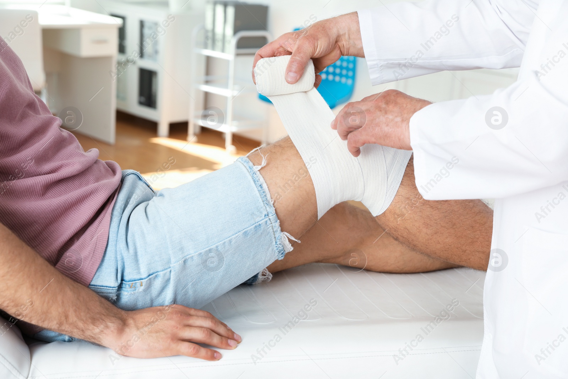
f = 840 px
Quick one: depth of the light blue denim shorts at pixel (x=186, y=241)? Use cm. A rough figure will do.
Answer: 132 cm.
Tell me the distance from the viewpoint to the lab coat cuff at pixel (x=424, y=156). Use cm. A rough figure will do.
Answer: 128 cm.
What's the range from the camera to the spot at pixel (x=494, y=36)? Use cm. A rough figure will do.
Answer: 154 cm.
Give the depth of the spot at pixel (x=486, y=34) relative to the camera. Use cm. A rough figure will do.
Answer: 154 cm.
How far is the lab coat cuff at pixel (x=424, y=156) away from the light blue denim shorts at pixel (x=186, y=241)? Use cm. A rough figure will do.
Answer: 40 cm.
Please determine how far apart the spot at pixel (x=260, y=195) and the spot at pixel (x=494, y=36) are. Use cm. A rough figure will do.
Answer: 55 cm.
